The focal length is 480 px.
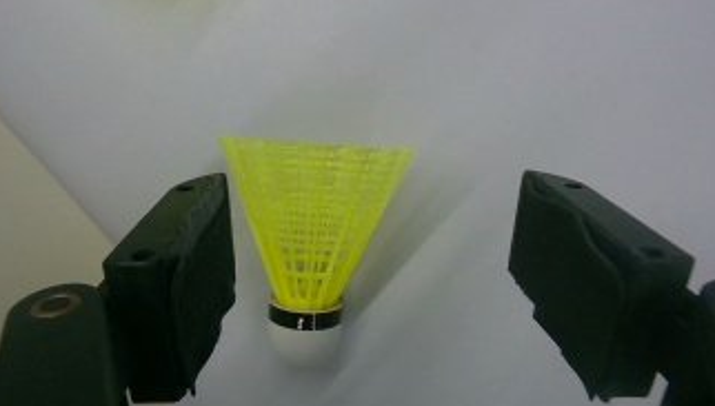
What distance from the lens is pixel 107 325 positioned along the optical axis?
0.068m

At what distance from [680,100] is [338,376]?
172 mm

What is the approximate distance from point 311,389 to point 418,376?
0.041 metres

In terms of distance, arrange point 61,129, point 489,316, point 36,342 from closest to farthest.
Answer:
point 36,342 < point 489,316 < point 61,129

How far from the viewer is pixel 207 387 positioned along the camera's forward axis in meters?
0.181

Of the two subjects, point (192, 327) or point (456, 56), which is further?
point (456, 56)

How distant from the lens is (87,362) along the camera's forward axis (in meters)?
0.060

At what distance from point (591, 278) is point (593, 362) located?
0.014 meters

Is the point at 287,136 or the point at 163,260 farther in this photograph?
the point at 287,136

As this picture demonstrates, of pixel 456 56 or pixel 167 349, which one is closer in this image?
pixel 167 349

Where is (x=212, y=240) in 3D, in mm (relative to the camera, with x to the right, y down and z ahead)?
(-28, 7, 93)

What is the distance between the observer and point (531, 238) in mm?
100

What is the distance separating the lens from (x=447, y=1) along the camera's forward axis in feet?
0.677

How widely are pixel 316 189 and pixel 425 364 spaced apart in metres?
0.079

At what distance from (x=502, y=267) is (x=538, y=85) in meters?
0.075

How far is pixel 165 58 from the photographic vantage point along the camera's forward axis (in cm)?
20.7

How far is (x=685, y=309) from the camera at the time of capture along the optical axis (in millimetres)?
73

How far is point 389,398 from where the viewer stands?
178mm

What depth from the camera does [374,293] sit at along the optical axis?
0.608ft

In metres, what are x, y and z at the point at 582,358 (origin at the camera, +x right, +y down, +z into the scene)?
(0.039, 0.027, 0.083)

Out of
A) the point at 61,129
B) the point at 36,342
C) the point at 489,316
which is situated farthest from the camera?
the point at 61,129

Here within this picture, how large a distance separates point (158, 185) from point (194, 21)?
73 millimetres

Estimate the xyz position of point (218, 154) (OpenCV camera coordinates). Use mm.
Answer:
(-57, -20, 198)
